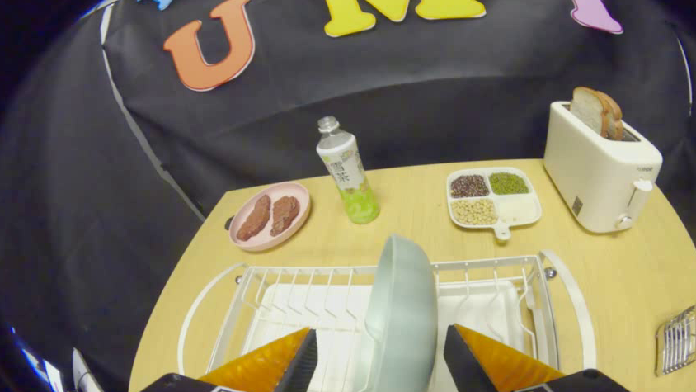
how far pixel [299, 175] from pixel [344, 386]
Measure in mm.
644 mm

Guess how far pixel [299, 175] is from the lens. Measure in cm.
78 cm

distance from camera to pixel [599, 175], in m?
0.25 m

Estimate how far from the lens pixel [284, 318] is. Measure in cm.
36 cm

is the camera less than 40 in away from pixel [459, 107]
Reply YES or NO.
YES

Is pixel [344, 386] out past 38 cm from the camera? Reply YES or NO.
NO

